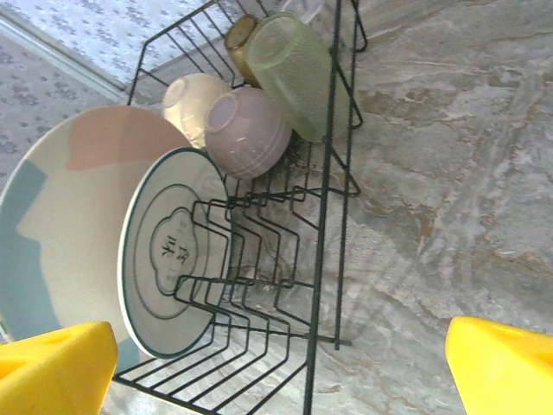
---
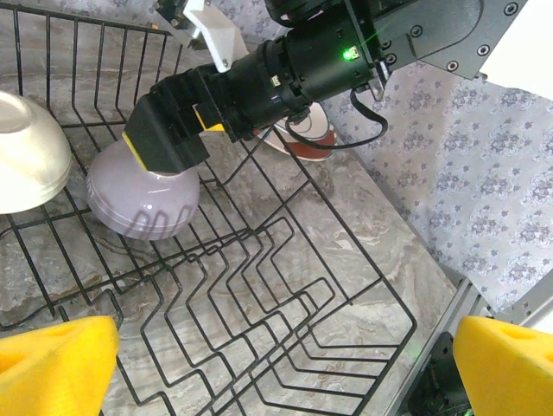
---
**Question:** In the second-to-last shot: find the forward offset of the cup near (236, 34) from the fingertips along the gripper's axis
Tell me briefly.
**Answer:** Approximately 0.376m.

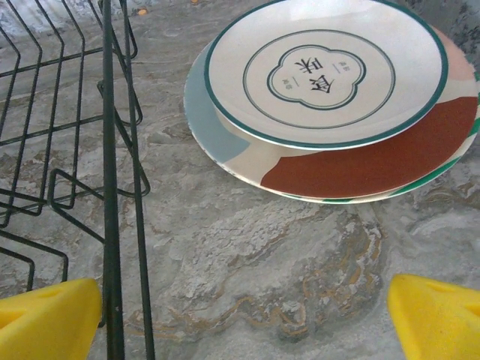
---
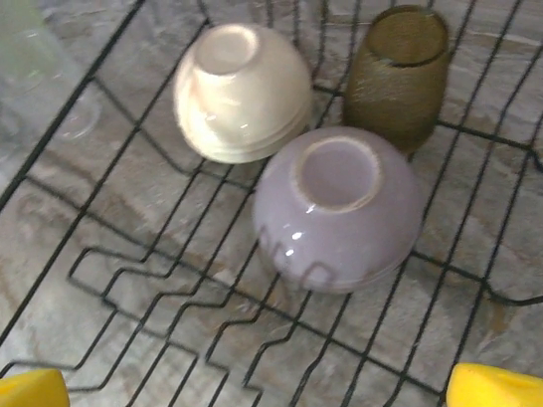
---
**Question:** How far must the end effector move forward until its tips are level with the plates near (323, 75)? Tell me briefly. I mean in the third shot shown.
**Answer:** Something like 0.209m.

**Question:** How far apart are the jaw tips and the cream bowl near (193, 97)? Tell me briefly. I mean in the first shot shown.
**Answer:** Roughly 0.419m.

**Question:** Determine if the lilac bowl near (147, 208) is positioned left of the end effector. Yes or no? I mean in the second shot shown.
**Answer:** yes

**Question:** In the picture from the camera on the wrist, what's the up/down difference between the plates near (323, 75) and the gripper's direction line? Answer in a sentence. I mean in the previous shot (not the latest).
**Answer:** I'd say 0.045m up.

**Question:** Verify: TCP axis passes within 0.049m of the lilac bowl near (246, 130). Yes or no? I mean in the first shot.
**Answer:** yes

